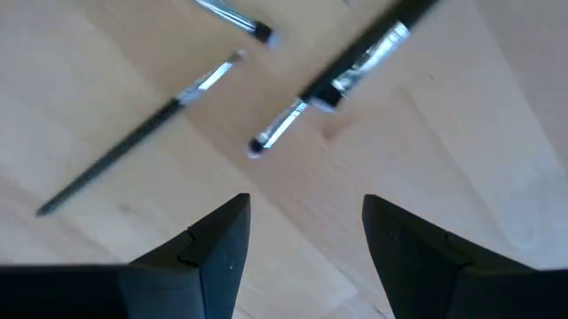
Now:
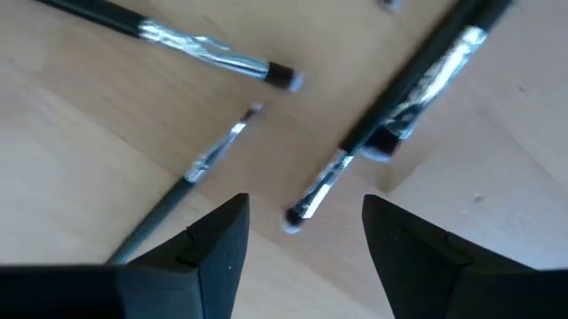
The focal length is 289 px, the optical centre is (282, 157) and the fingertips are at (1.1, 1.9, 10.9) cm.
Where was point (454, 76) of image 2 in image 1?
[386, 58]
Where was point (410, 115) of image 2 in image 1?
[352, 81]
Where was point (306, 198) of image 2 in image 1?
[268, 132]
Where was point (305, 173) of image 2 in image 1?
[270, 112]
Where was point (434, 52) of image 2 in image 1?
[374, 36]
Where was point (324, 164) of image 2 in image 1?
[285, 107]
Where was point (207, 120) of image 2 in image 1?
[201, 57]
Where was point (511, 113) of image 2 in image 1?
[422, 94]
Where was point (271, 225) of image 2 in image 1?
[237, 152]
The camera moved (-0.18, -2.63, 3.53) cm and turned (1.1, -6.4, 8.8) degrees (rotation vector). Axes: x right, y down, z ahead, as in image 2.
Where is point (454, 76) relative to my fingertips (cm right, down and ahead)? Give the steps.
In image 1: (386, 58)
Lens distortion: small
Corrected for the turn = (386, 58) rotated by (-1.1, 6.4, -8.8) degrees = (406, 42)
Disparity in x = 406 - 454 = -48 px
Pixels from centre = 406 - 282 = 124 px
Depth = (focal length * move right - pixels from centre * move ahead) / disparity = (289 * (-0.18) - 124 * 3.53) / (-48) = (-52.02 - 437.72) / (-48) = -489.74 / (-48) = 10.2 cm
Right of the camera = (x - centre x) * depth / focal length = (454 - 282) * 10.2 / 289 = 6.1 cm
Down from the camera = (y - centre y) * depth / focal length = (76 - 157) * 10.2 / 289 = -2.9 cm
From the fingertips = (right, down, depth) - fingertips = (6.1, -2.9, 10.2) - (1.1, 1.9, 10.9) = (5.0, -4.8, -0.7) cm
Would closing now pinch that exact spot? no
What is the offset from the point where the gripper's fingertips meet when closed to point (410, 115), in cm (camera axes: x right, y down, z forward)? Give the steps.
In image 1: (352, 81)
Lens distortion: small
Corrected for the turn = (352, 81) rotated by (-1.1, 6.4, -8.8) degrees = (374, 72)
Disparity in y = 72 - 115 = -43 px
Pixels from centre = 72 - 157 = -85 px
Depth = (focal length * move down - pixels from centre * move ahead) / disparity = (289 * (-2.63) - (-85) * 3.53) / (-43) = (-760.07 - (-300.05)) / (-43) = -460.02 / (-43) = 10.7 cm
Right of the camera = (x - centre x) * depth / focal length = (410 - 282) * 10.7 / 289 = 4.7 cm
Down from the camera = (y - centre y) * depth / focal length = (115 - 157) * 10.7 / 289 = -1.6 cm
From the fingertips = (right, down, depth) - fingertips = (4.7, -1.6, 10.7) - (1.1, 1.9, 10.9) = (3.6, -3.5, -0.2) cm
Would closing now pinch that exact spot? no
